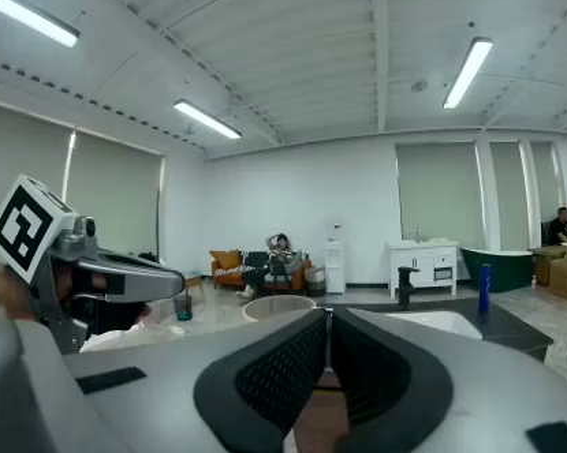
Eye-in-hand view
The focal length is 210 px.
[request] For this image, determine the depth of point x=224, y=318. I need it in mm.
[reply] approximately 2522mm
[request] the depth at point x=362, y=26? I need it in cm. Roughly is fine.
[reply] approximately 122cm
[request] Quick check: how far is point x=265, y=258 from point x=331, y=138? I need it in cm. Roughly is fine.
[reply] approximately 243cm
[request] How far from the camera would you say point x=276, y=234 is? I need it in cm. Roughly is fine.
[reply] approximately 383cm
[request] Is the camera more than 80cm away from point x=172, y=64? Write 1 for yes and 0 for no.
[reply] 1
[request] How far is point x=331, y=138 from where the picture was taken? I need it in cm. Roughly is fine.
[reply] approximately 324cm
